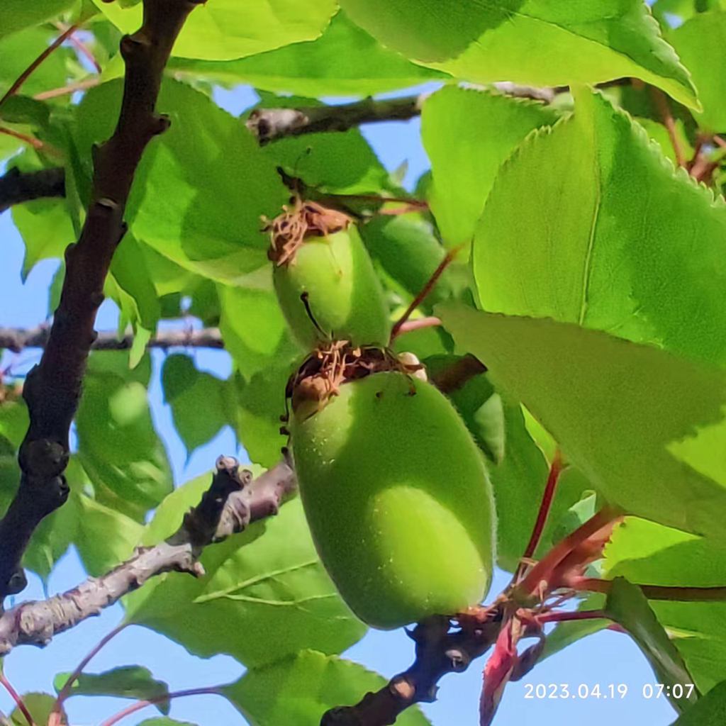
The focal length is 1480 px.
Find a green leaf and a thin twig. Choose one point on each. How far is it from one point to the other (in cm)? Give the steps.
Green leaf: at (317, 65), depth ≈ 18.4 cm
Thin twig: at (545, 504), depth ≈ 16.8 cm
Gap across the image ≈ 5.9 cm
Depth gap = 18.4 - 16.8 = 1.6 cm
Total distance = √(gap across the image² + depth gap²) = √(5.9² + 1.6²) = 6.1 cm
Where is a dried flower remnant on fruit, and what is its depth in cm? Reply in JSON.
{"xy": [300, 228], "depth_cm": 16.7}
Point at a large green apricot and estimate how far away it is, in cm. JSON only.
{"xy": [397, 500], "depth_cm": 14.5}
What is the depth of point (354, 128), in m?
0.221
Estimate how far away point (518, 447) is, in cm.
19.6
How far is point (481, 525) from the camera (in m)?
0.149
